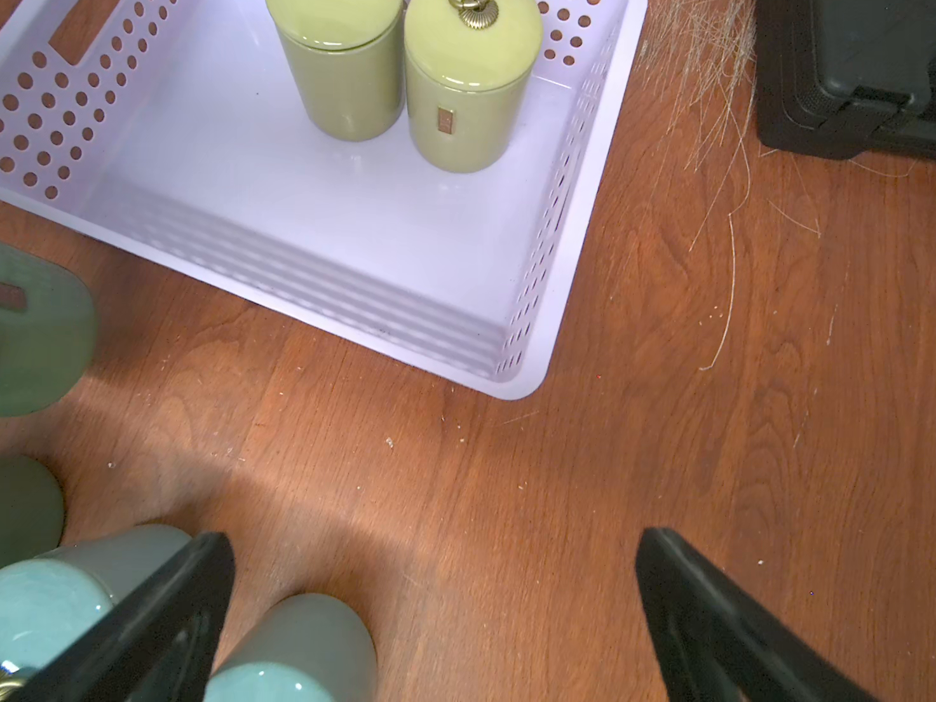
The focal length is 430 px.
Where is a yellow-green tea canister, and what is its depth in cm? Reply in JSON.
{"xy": [472, 12], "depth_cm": 23.0}
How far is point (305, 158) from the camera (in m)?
0.311
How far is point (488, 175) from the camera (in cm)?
31.2
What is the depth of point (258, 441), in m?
0.267
